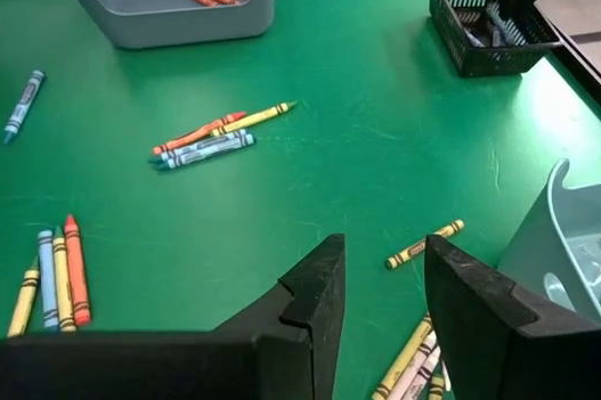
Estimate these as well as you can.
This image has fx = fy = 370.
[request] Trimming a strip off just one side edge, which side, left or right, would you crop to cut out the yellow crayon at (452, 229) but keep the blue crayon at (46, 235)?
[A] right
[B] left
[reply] A
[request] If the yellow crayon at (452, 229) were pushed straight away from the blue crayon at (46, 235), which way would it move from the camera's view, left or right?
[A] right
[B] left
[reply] A
